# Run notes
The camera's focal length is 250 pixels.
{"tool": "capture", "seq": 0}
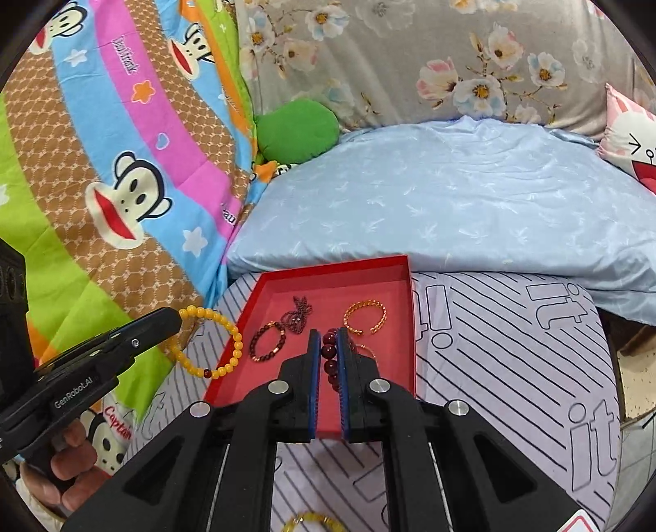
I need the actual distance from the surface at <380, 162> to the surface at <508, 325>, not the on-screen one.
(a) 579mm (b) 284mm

a

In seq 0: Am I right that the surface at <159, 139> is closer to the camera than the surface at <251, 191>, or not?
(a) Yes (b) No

a

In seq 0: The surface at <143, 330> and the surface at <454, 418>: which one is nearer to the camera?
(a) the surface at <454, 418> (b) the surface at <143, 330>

a

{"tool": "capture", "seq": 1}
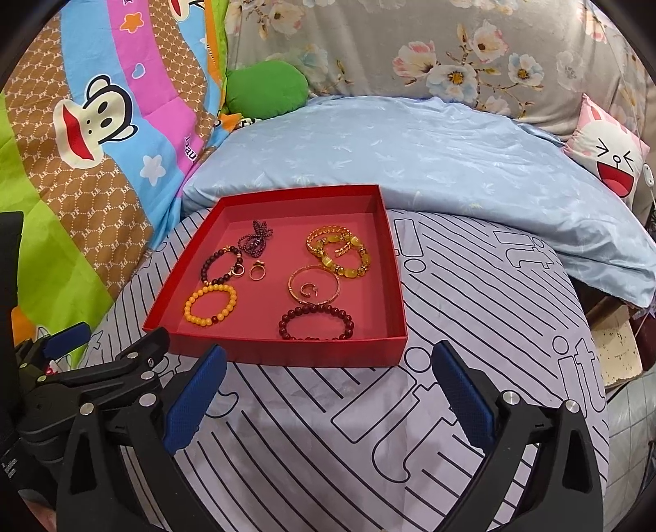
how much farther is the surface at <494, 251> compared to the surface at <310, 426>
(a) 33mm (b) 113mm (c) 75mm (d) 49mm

b

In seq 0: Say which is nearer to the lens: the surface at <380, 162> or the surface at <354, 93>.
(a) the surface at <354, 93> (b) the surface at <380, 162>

b

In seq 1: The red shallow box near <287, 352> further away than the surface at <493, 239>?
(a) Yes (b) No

b

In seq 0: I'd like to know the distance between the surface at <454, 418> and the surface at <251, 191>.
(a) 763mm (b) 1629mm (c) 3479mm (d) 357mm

a

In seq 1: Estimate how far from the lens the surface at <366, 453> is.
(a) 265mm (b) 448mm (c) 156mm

c

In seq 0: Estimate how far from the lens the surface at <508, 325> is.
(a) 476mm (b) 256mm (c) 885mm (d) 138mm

b

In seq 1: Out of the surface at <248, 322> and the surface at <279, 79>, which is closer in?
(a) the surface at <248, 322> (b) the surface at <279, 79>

a

